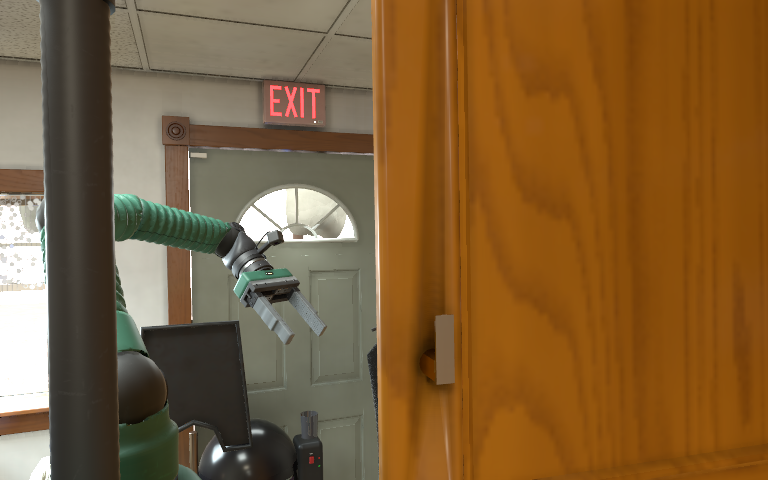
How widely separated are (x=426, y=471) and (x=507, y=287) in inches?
5.38

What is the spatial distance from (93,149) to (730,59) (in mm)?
514

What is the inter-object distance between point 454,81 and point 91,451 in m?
0.391

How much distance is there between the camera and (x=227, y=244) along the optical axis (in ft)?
3.337

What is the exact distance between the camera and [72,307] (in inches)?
15.85

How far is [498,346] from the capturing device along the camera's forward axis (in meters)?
0.371

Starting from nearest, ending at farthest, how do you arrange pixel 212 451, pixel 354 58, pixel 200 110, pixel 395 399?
1. pixel 395 399
2. pixel 212 451
3. pixel 354 58
4. pixel 200 110

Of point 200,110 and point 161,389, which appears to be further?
point 200,110

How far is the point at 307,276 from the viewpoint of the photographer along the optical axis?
2379 millimetres

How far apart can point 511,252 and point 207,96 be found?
2.119 m

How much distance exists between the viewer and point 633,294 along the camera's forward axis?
15.77 inches

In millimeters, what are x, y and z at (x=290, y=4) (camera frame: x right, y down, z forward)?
(-277, -698, 1551)

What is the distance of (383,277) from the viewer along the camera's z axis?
343mm

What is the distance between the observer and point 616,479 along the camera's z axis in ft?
1.283

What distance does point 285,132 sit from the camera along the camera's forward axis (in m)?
2.318

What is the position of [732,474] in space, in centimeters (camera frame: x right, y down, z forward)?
(27.7, 18.7, 41.7)

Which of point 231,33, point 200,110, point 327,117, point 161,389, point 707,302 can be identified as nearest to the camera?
point 707,302

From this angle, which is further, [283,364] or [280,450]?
[283,364]

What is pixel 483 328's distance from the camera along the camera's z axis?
36.8cm

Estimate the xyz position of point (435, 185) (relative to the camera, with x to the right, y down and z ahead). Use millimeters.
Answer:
(34, -36, 350)

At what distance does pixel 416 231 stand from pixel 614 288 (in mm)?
166

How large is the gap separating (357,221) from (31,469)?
1.624 meters

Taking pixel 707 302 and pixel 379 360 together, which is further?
pixel 707 302
